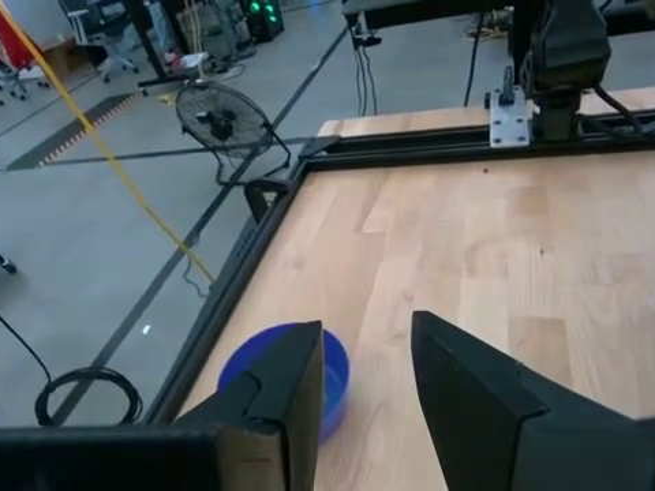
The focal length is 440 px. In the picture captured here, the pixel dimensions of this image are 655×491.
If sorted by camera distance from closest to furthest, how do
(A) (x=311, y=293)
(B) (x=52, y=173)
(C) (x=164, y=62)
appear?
(A) (x=311, y=293), (B) (x=52, y=173), (C) (x=164, y=62)

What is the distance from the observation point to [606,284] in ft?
1.407

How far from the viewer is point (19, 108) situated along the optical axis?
212.76 inches

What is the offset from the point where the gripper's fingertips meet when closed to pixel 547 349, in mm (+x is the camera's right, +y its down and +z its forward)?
(187, 72, 282)

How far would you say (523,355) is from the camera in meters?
0.394

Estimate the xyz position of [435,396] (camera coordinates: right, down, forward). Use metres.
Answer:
(0.022, 0.030, 0.088)

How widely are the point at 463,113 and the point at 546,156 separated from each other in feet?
0.583

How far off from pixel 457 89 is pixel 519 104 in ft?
7.958

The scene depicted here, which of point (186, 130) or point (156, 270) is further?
point (186, 130)

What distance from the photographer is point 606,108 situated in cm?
63.9

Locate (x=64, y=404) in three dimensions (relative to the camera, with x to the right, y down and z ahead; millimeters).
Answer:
(-1007, 609, 1658)

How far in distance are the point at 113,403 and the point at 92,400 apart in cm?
11.1

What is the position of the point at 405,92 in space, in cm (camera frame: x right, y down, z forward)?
(54.4, -106.5, 308.2)

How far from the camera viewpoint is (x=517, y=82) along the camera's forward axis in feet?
2.213

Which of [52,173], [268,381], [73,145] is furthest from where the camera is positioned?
[73,145]

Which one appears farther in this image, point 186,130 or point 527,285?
point 186,130

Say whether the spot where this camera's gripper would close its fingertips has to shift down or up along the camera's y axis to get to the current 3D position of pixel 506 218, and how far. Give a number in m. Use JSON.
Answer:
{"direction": "up", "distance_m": 0.052}

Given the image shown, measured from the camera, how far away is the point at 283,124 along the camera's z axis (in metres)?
3.275

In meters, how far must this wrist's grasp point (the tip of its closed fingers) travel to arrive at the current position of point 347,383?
0.291

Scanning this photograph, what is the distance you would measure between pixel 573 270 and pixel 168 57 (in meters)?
5.421

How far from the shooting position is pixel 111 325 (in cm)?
198.4

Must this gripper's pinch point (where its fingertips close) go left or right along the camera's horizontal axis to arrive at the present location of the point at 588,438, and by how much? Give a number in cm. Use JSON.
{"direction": "right", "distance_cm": 1.8}

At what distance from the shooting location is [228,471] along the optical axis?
0.037 metres

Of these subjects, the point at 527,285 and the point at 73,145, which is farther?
the point at 73,145

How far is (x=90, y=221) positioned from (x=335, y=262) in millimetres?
2752

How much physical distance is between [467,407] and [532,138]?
0.628 metres

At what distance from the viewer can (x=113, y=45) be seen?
5496 millimetres
